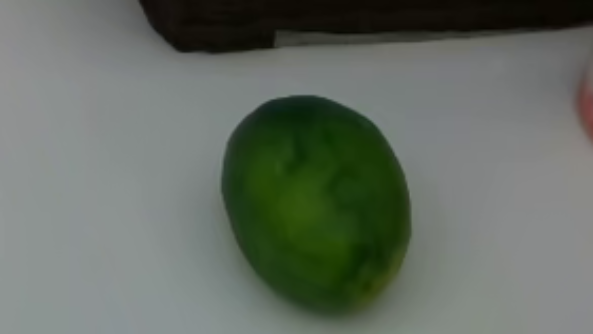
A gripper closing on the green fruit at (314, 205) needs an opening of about 6.3 centimeters.
